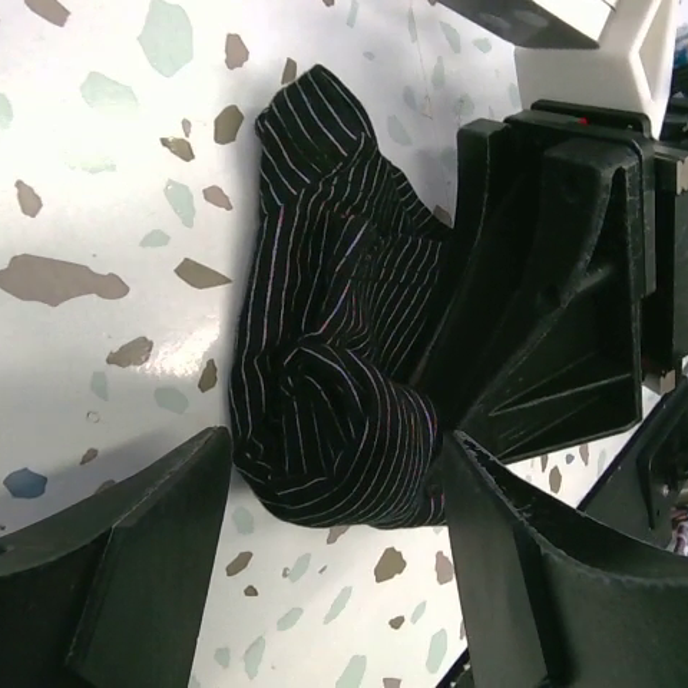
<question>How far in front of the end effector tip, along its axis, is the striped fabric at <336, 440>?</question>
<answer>1.0 cm</answer>
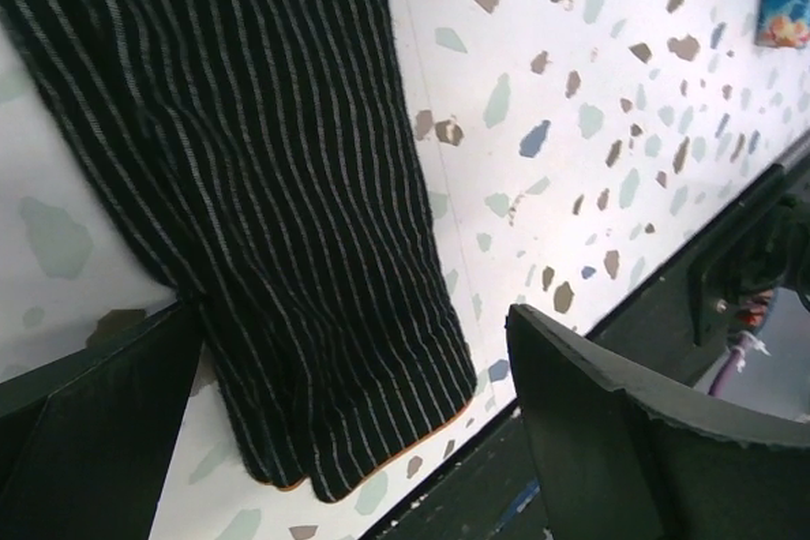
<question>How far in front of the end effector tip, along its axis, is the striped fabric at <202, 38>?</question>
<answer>3.6 cm</answer>
